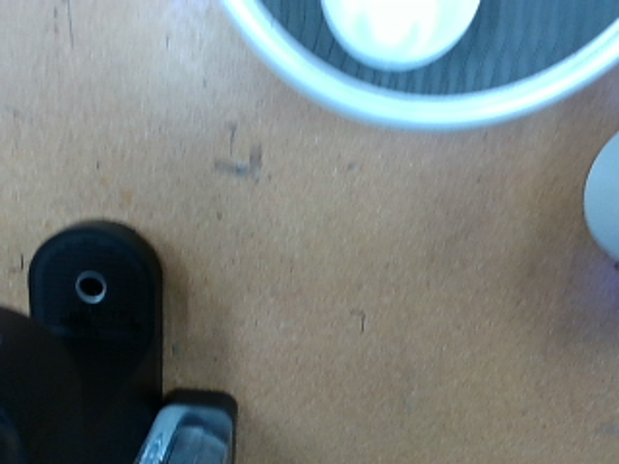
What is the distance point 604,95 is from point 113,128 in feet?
1.452

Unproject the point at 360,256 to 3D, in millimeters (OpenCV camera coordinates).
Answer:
(40, 25, 575)

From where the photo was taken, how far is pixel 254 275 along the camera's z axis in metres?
0.583

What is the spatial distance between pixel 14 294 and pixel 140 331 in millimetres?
139

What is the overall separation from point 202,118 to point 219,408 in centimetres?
28.6

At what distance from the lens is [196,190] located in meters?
0.560

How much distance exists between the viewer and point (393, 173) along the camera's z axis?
551 millimetres

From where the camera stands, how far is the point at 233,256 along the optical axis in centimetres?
57.8

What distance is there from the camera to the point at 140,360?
0.543 metres

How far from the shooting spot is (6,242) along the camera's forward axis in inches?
22.85

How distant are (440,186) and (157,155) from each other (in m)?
0.265

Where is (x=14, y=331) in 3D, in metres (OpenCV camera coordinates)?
(-0.186, 0.061, 0.363)

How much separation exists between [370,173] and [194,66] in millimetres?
185

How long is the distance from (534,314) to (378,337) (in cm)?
15.6

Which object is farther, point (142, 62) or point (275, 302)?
point (275, 302)

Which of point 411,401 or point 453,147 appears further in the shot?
point 411,401

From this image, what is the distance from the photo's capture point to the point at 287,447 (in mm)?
639

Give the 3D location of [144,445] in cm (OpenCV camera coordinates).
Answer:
(-16.4, 20.1, 55.6)

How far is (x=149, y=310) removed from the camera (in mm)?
564

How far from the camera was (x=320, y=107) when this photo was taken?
536mm

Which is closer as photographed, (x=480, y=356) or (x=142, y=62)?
(x=142, y=62)
